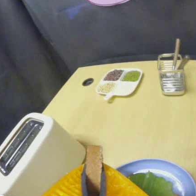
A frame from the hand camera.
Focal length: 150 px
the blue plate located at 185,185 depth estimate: 20.2 cm
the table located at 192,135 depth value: 29.5 cm
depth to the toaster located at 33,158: 22.6 cm
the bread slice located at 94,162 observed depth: 12.0 cm
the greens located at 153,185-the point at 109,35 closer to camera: The greens located at 153,185
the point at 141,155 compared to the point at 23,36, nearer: The point at 141,155
